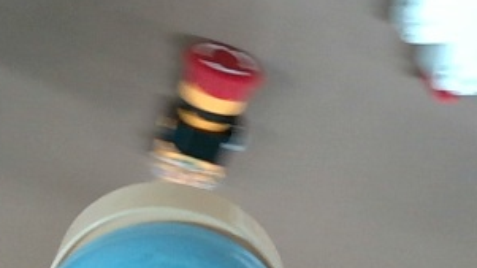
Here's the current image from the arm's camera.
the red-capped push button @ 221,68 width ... 39 millimetres.
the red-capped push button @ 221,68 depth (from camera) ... 297 millimetres.
